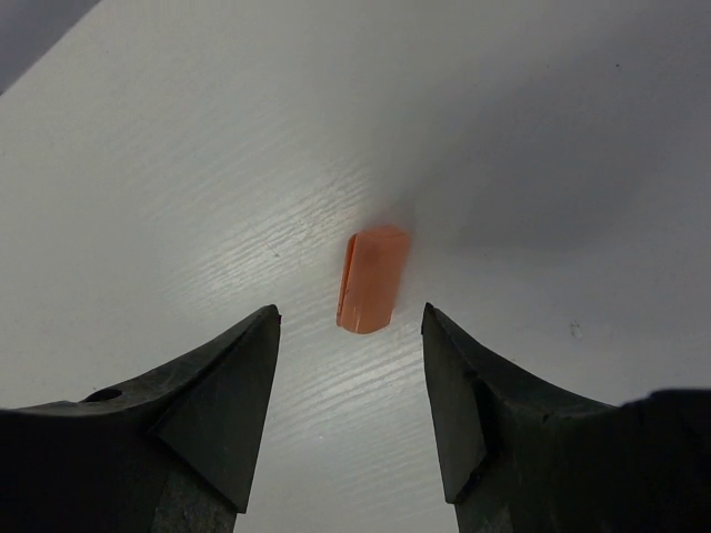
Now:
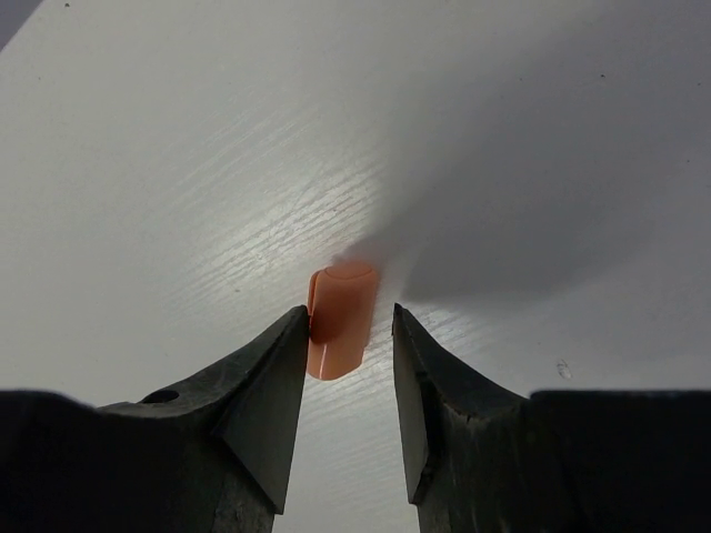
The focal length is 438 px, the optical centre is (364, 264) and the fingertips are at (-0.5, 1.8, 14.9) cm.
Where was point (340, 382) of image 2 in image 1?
[370, 338]
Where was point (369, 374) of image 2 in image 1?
[396, 336]
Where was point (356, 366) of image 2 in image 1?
[385, 325]
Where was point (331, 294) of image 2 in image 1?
[370, 253]
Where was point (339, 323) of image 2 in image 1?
[374, 281]
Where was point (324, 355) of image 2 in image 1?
[364, 307]
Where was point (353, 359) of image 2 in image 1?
[384, 317]
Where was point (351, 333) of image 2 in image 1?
[384, 291]
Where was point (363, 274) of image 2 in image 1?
[398, 235]
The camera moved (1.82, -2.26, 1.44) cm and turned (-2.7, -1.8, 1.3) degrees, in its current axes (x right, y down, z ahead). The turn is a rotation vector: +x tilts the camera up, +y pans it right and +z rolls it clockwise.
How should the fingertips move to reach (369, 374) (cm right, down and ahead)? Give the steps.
Same point in image 1: (396, 336)
Lens distortion: small
Corrected for the turn = (396, 336) rotated by (2.7, 1.8, -1.3) degrees = (411, 314)
Disparity in y = 314 - 374 = -60 px
Pixels from centre = 314 - 264 = 50 px
Depth = (focal length * move down - pixels from centre * move ahead) / disparity = (438 * (-2.26) - 50 * 1.44) / (-60) = (-989.88 - 72) / (-60) = -1061.88 / (-60) = 17.7 cm
Right of the camera = (x - centre x) * depth / focal length = (369 - 364) * 17.7 / 438 = 0.2 cm
Down from the camera = (y - centre y) * depth / focal length = (374 - 264) * 17.7 / 438 = 4.4 cm
Offset = (right, down, depth) - fingertips = (0.2, 4.4, 17.7) - (-0.5, 1.8, 14.9) = (0.7, 2.6, 2.8) cm
Between the fingers? no
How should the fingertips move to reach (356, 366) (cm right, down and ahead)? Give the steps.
Same point in image 1: (385, 325)
Lens distortion: small
Corrected for the turn = (385, 325) rotated by (2.7, 1.8, -1.3) degrees = (400, 304)
Disparity in y = 304 - 366 = -62 px
Pixels from centre = 304 - 264 = 40 px
Depth = (focal length * move down - pixels from centre * move ahead) / disparity = (438 * (-2.26) - 40 * 1.44) / (-62) = (-989.88 - 57.6) / (-62) = -1047.48 / (-62) = 16.9 cm
Right of the camera = (x - centre x) * depth / focal length = (356 - 364) * 16.9 / 438 = -0.3 cm
Down from the camera = (y - centre y) * depth / focal length = (366 - 264) * 16.9 / 438 = 3.9 cm
Offset = (right, down, depth) - fingertips = (-0.3, 3.9, 16.9) - (-0.5, 1.8, 14.9) = (0.2, 2.1, 2.0) cm
Between the fingers? no
